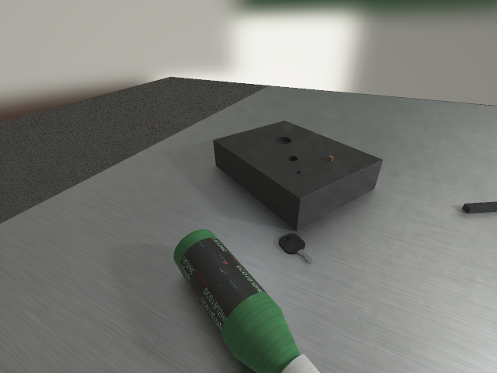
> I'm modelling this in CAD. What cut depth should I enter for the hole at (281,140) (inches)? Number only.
0.3
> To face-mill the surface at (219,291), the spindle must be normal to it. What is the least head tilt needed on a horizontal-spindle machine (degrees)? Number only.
60
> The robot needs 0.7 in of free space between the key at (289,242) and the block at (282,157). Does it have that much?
No
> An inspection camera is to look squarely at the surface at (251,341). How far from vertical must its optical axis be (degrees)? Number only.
42
